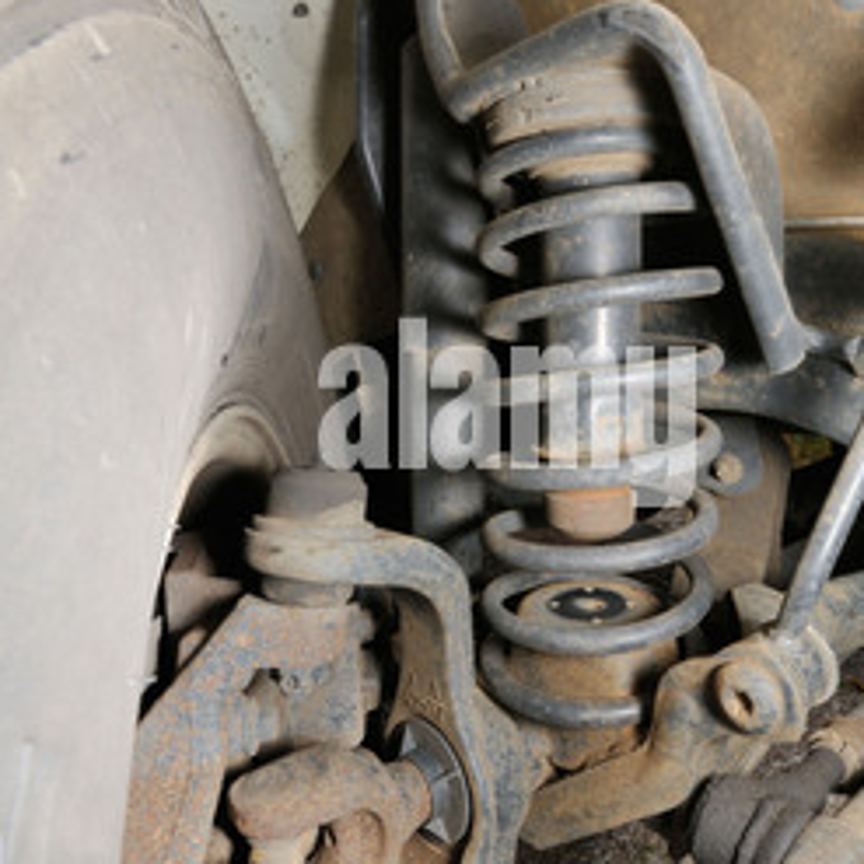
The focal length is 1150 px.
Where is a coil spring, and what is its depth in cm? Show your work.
Location: (659, 536)
Edge pixels: (589, 131), (589, 725)
Span in pixels = 725 − 131 = 594 px
Real span ≈ 33.0 cm
Distance = focal length × real span / span in pixels = 1150 × 33.0 / 594 = 63.9 cm
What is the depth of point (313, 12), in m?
0.917
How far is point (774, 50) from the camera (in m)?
0.770
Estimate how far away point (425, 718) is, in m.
0.690
